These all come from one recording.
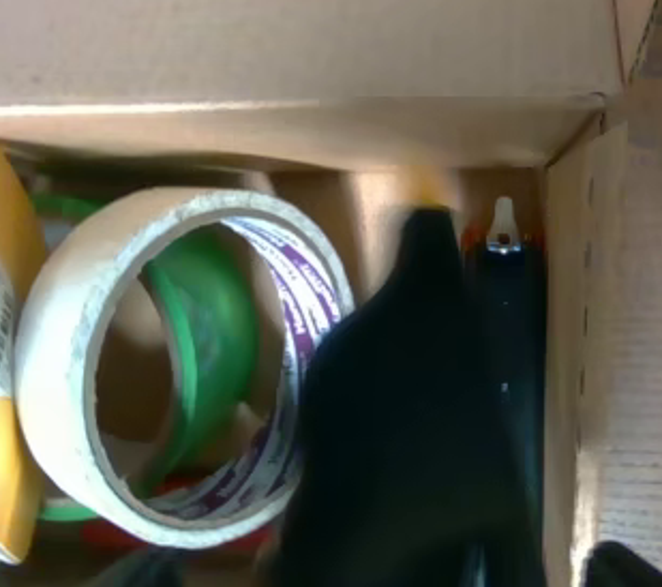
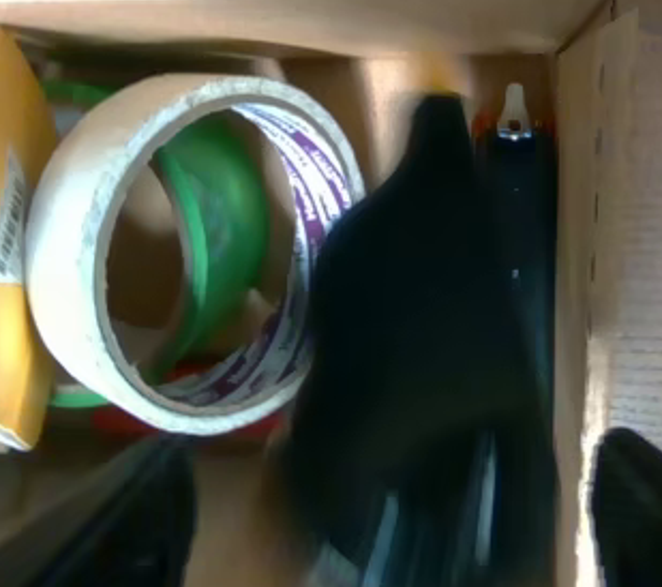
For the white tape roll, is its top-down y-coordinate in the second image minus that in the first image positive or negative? negative
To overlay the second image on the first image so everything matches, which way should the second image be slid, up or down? down
